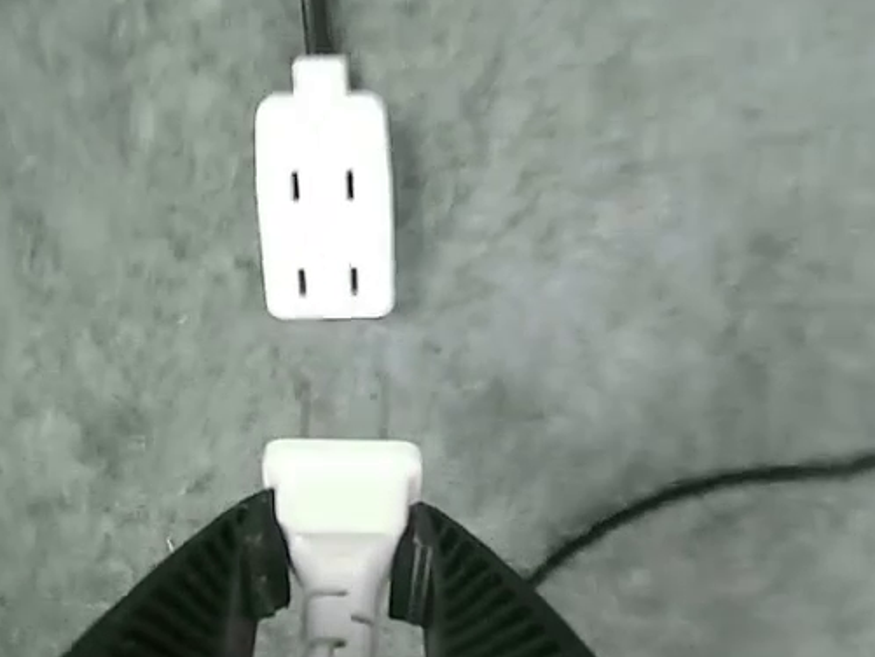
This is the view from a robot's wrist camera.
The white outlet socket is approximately 2.9 centimeters in width.
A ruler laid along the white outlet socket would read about 5.5 centimeters.
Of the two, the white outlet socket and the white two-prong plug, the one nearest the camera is the white two-prong plug.
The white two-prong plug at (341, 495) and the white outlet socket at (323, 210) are 7.5 centimeters apart.
